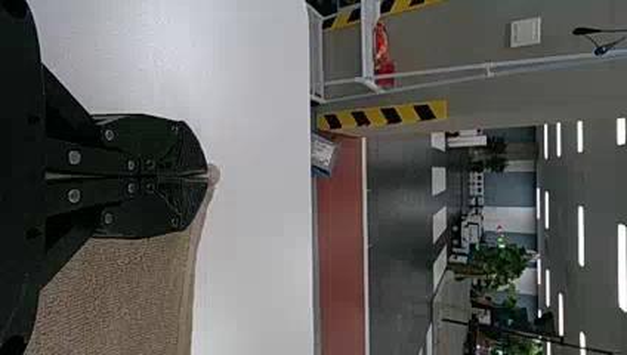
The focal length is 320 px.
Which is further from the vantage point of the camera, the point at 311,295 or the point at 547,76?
the point at 547,76

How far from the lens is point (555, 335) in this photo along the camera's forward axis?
5.013 m

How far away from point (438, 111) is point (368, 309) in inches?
79.85

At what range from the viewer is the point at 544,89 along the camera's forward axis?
1483 mm

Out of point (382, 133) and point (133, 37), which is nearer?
point (133, 37)

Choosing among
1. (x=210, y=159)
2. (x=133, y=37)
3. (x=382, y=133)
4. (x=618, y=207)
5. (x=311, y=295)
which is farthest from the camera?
(x=618, y=207)

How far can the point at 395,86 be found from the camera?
5.848 ft

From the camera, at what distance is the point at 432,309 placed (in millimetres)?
5954

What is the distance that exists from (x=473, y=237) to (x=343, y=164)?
284.74 inches

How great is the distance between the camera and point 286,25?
371 millimetres

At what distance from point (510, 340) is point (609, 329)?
21.273 ft

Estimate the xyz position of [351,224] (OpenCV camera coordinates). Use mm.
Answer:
(307, 392, 2626)

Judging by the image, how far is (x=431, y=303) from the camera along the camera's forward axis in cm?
587.5

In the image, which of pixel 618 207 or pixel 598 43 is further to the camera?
pixel 618 207

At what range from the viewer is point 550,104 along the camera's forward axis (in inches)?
58.68

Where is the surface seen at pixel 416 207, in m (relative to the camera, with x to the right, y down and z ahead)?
(1.588, 0.490, 4.955)

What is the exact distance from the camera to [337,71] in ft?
6.630

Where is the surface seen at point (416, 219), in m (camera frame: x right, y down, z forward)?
(1.584, 0.672, 4.942)

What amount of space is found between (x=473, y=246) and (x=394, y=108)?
7.819 metres

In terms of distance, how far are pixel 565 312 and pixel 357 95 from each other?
9353mm

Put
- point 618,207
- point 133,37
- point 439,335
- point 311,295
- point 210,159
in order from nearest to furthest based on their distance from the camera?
point 133,37 < point 210,159 < point 311,295 < point 618,207 < point 439,335

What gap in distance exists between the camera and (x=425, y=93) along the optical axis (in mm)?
1742

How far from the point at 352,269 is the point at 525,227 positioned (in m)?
12.673
